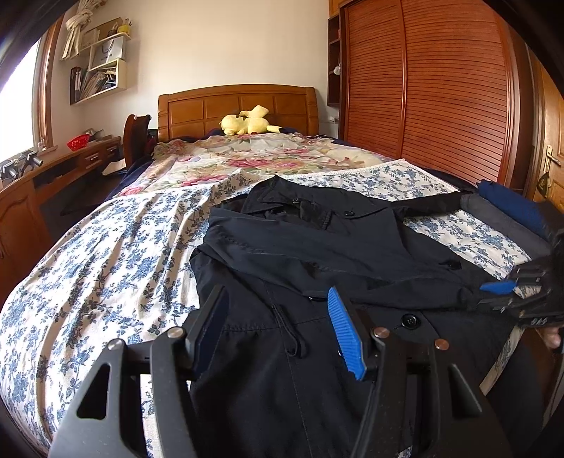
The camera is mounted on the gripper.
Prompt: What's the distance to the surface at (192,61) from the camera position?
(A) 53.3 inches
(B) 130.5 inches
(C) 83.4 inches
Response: A

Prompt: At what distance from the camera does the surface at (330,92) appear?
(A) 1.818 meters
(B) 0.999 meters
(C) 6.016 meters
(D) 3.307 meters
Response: A

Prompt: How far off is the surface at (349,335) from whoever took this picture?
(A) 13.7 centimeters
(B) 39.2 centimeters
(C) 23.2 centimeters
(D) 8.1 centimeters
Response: D

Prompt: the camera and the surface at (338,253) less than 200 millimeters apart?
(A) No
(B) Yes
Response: A

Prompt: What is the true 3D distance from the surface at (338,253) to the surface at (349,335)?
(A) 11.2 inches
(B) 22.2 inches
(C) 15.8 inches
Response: A

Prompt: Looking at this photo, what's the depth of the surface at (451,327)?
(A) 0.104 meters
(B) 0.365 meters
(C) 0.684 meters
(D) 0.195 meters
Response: D

